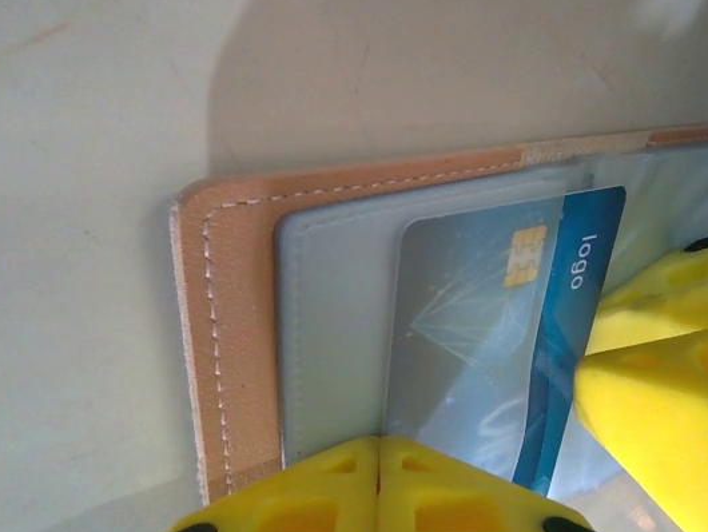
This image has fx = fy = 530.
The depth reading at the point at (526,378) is 4.3 inches.
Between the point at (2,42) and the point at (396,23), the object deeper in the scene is the point at (396,23).
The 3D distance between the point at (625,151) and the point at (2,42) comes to 4.0 inches.
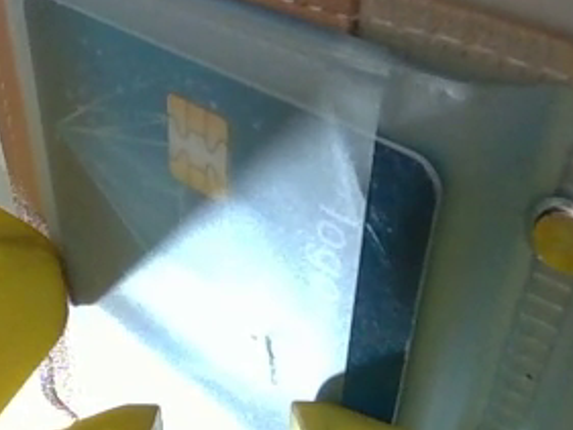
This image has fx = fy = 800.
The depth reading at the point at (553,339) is 2.8 inches.
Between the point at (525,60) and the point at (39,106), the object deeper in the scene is the point at (39,106).
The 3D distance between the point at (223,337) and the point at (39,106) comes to 1.5 inches.
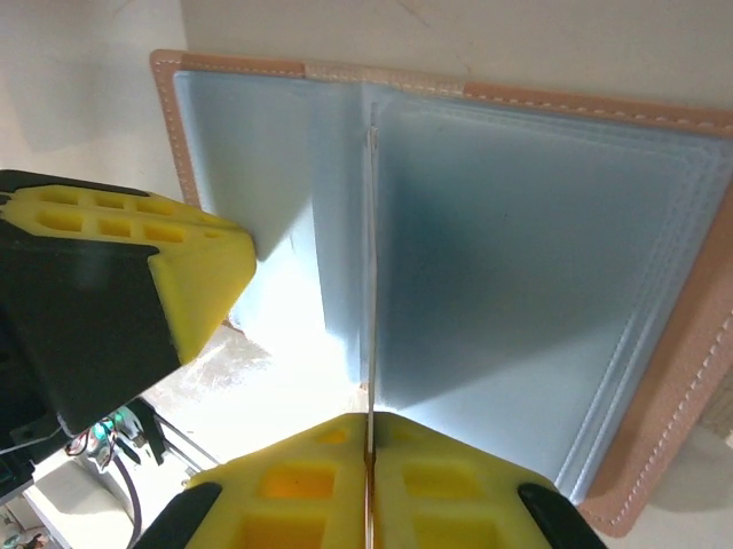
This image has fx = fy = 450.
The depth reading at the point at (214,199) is 5.8 inches.
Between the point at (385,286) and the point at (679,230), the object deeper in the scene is the point at (385,286).
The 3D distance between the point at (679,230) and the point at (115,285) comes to 4.6 inches.
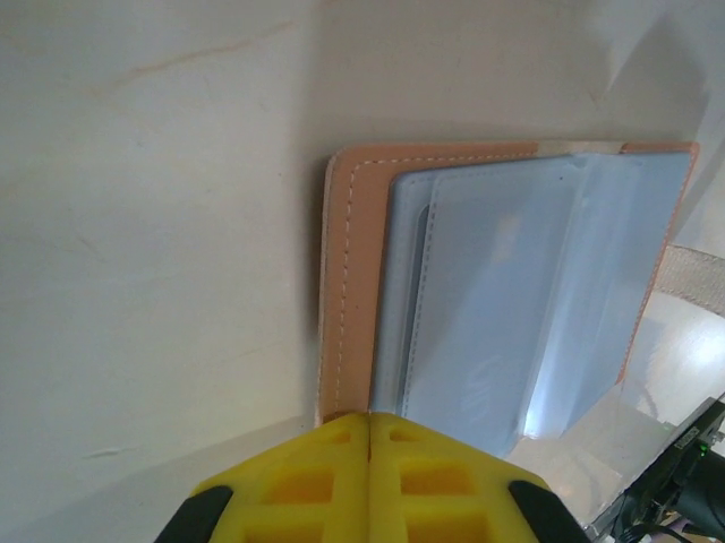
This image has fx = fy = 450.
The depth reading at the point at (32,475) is 2.5 inches.
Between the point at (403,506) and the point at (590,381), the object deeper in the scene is the point at (590,381).
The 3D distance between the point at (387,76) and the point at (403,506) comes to 2.7 inches.
